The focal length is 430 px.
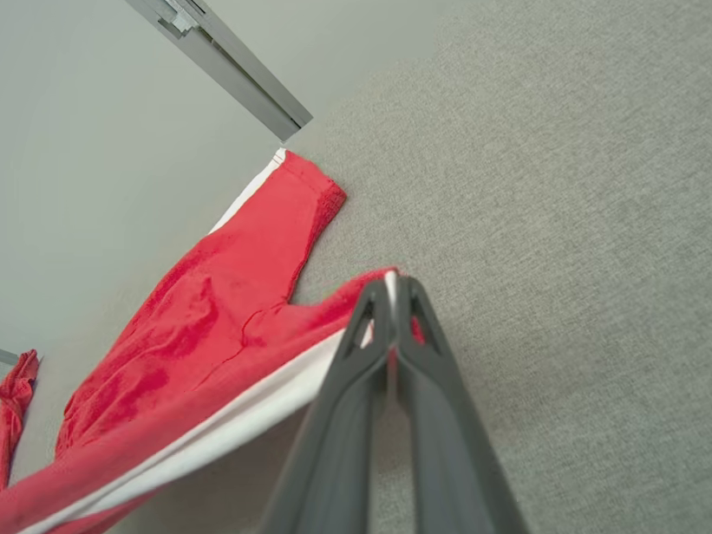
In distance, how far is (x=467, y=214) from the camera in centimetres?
25.0

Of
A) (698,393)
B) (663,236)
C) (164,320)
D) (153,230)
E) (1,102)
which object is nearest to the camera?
(698,393)

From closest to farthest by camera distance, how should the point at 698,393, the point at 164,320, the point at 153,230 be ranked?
the point at 698,393
the point at 164,320
the point at 153,230

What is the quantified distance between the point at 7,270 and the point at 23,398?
51.2 centimetres

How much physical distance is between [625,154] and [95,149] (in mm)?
833

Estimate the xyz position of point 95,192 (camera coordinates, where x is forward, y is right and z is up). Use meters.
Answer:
(0.830, -0.495, 0.143)

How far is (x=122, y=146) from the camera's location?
77.0 cm

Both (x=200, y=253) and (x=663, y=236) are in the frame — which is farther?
(x=200, y=253)

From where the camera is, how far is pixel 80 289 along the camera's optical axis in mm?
1013

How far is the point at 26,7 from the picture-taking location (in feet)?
1.957

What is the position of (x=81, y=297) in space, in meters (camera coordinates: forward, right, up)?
(1.024, -0.642, -0.072)

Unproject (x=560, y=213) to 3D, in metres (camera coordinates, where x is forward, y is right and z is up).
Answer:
(0.215, 0.105, 0.027)

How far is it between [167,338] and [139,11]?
0.538 metres

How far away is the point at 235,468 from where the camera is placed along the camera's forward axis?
0.888 ft

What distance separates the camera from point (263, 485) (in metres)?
0.252

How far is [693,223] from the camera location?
175mm

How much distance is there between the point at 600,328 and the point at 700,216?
6.5 cm

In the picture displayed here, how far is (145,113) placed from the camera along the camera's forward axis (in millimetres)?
732

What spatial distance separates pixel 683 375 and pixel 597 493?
0.056 meters

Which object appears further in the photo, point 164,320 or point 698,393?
point 164,320

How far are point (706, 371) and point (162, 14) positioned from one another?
756 millimetres

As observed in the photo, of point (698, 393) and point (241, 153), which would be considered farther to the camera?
point (241, 153)

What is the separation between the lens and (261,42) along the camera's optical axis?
26.59 inches
